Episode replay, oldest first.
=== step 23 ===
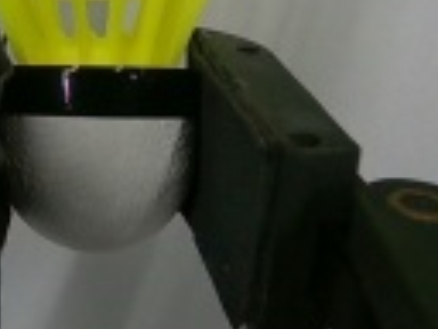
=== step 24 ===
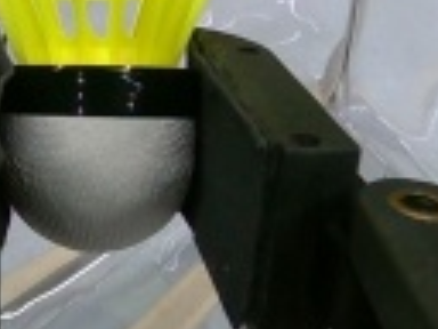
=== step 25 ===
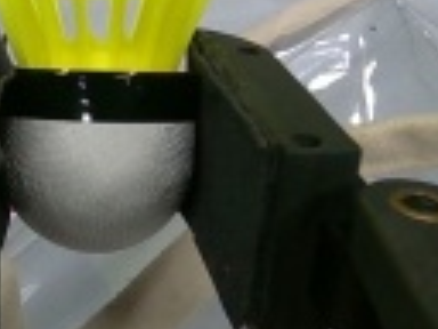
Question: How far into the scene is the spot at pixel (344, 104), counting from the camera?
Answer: 9.5 in

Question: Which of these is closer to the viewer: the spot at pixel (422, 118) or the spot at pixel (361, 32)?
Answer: The spot at pixel (422, 118)

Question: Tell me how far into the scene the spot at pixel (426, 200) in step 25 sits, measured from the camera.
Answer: 3.2 in

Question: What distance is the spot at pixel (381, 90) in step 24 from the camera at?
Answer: 12.2 in

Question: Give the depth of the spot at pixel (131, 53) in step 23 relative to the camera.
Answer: 3.1 in

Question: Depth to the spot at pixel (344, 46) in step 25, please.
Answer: 9.8 in

